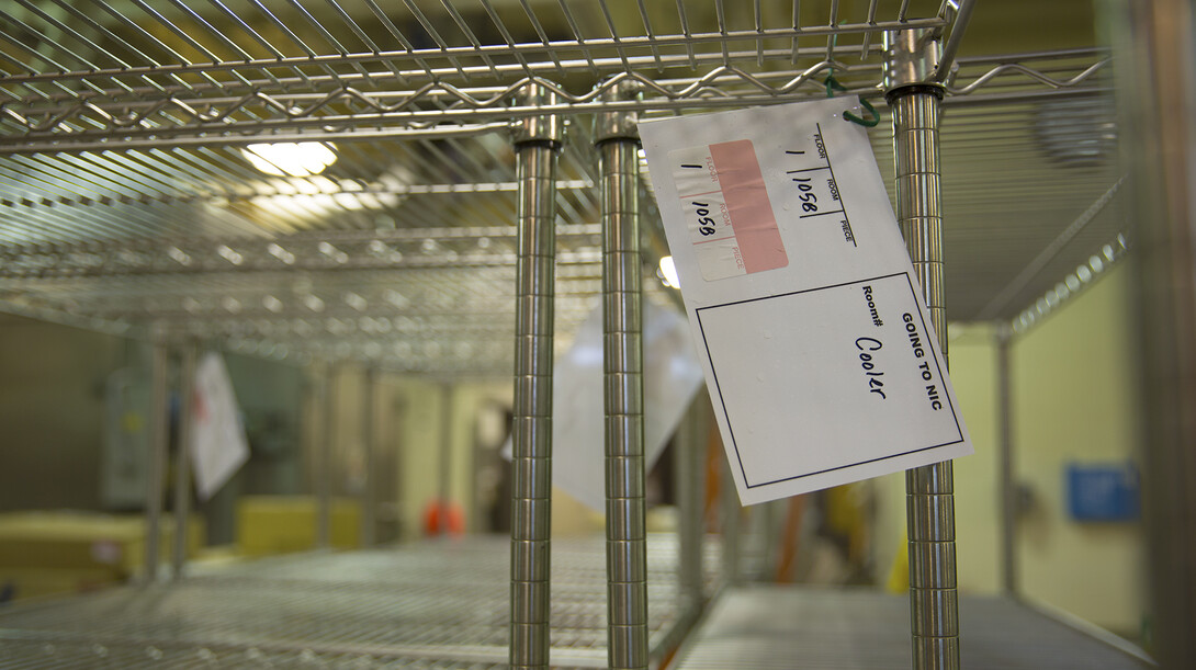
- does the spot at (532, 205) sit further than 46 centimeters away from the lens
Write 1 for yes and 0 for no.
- 1
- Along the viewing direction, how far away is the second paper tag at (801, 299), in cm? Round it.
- It's roughly 63 centimeters from the lens.
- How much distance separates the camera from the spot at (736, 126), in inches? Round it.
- 26 inches from the camera.
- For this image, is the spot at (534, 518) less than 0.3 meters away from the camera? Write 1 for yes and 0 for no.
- 0
